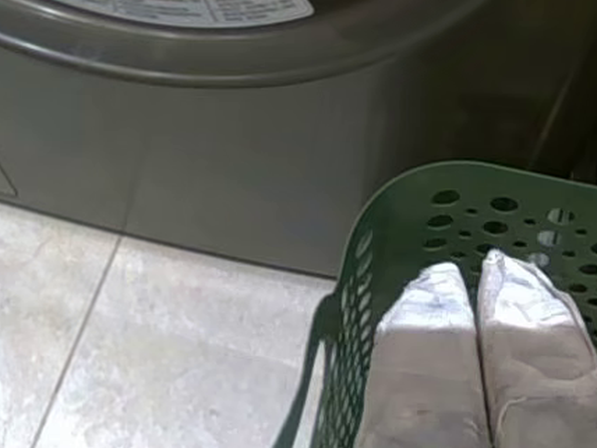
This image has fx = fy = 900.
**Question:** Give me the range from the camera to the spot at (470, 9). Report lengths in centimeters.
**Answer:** 52.5 centimeters

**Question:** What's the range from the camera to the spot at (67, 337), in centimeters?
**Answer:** 87.7 centimeters

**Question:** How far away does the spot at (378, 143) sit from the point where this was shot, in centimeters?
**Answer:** 66.4 centimeters

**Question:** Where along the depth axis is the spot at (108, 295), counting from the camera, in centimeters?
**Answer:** 89.6 centimeters

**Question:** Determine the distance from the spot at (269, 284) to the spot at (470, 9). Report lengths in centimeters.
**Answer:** 43.6 centimeters

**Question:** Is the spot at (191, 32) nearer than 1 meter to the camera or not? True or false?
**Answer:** true

